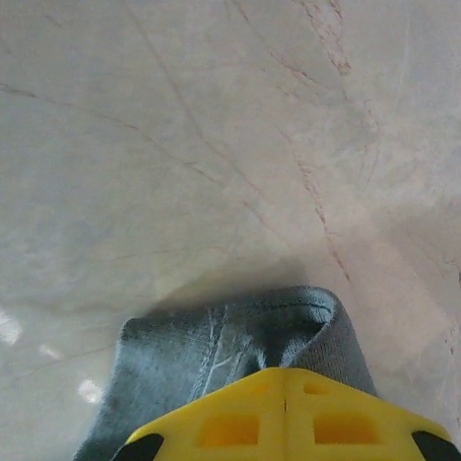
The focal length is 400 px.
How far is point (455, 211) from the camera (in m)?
0.124
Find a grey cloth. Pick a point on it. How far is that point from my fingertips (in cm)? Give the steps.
Where the fingertips would meet: at (285, 390), depth ≈ 9.3 cm
Grey cloth: at (179, 354), depth ≈ 10.7 cm
Forward = object depth - fingertip depth = 10.7 - 9.3 = 1.4 cm
Right of the fingertips ≈ -2.9 cm
Down from the fingertips ≈ -0.4 cm
Total distance = √(forward² + right² + down²) = √(1.4² + (-2.9)² + (-0.4)²) = 3.2 cm
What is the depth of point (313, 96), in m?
0.103
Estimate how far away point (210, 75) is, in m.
0.095
